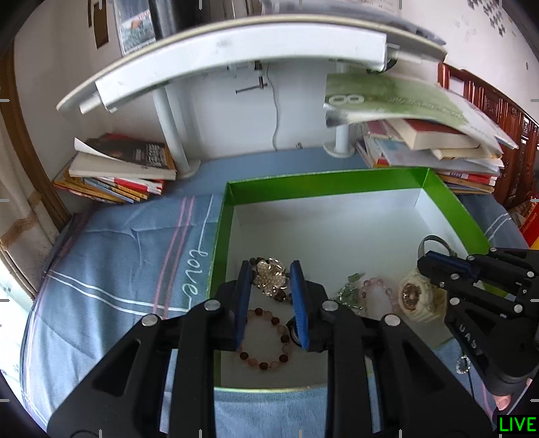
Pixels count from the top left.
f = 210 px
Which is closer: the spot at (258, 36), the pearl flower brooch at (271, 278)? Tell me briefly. It's the spot at (258, 36).
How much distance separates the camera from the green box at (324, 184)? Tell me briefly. Its depth is about 24 centimeters.
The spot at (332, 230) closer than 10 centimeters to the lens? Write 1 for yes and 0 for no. 0
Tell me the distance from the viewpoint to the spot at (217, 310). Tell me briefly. Approximately 7 centimeters.
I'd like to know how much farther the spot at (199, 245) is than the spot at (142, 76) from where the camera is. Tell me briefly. Approximately 15 centimeters.
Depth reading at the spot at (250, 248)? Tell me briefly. 24 centimeters from the camera.
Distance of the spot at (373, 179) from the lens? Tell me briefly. I'd estimate 23 centimeters.
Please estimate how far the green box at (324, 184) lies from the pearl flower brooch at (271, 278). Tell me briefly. About 12 centimeters apart.
